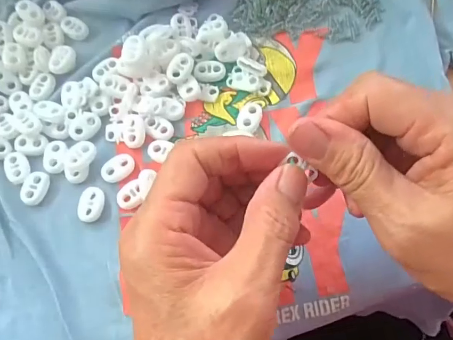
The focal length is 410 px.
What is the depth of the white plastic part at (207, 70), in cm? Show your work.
Edge pixels: (193, 71), (226, 71)
True size ≈ 2.3 cm
Size in pixels = 226 - 193 = 33 px
Depth = focal length * true size / size in pixels = 410 * 2.3 / 33 = 28.6 cm
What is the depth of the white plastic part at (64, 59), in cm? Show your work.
Edge pixels: (62, 45), (62, 74)
True size ≈ 2.1 cm
Size in pixels = 74 - 45 = 29 px
Depth = focal length * true size / size in pixels = 410 * 2.1 / 29 = 29.7 cm
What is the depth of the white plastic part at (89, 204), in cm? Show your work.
Edge pixels: (91, 186), (91, 222)
True size ≈ 2.3 cm
Size in pixels = 222 - 186 = 36 px
Depth = focal length * true size / size in pixels = 410 * 2.3 / 36 = 26.2 cm
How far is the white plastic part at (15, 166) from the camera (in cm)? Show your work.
Edge pixels: (16, 151), (16, 184)
True size ≈ 2.2 cm
Size in pixels = 184 - 151 = 33 px
Depth = focal length * true size / size in pixels = 410 * 2.2 / 33 = 27.3 cm
